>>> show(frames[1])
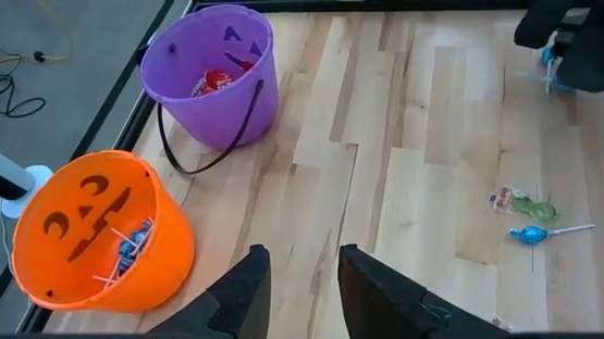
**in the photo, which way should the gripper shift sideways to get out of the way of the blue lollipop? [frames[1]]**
left

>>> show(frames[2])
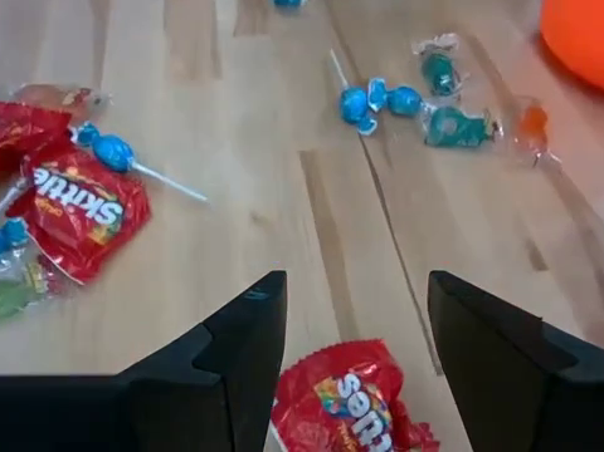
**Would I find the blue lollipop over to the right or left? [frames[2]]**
left

